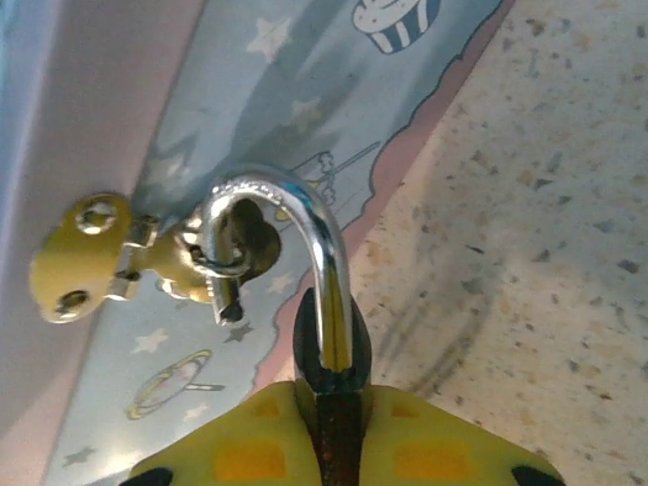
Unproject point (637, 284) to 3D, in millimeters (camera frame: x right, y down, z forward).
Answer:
(50, 7, 76)

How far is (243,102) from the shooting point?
0.072 metres

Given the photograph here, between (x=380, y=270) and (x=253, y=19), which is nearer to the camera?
(x=253, y=19)

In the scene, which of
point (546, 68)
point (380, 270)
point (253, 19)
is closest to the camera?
point (253, 19)

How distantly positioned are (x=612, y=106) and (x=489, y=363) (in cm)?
5.1

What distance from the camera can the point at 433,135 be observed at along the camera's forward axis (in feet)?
0.331

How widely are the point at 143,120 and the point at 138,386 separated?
0.065 metres

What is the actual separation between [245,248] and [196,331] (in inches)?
1.13

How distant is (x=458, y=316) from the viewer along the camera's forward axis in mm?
98

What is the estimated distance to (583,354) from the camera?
0.082 m

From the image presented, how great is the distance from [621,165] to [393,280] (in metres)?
0.051

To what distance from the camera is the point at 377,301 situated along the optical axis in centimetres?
11.3

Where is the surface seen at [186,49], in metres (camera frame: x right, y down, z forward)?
(-0.018, -0.025, 0.062)

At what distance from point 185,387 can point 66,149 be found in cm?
7.4

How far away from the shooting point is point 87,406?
10.0 cm

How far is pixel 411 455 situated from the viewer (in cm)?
7.0

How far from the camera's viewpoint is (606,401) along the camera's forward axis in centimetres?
8.0

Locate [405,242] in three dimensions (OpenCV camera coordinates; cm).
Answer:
(1.8, 0.0, 10.7)

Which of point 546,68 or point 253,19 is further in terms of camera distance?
point 546,68

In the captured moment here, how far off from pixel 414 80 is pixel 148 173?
0.050 m

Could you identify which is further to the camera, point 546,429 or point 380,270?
point 380,270

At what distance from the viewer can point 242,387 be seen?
0.133m

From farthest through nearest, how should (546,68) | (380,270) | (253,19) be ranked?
(380,270)
(546,68)
(253,19)
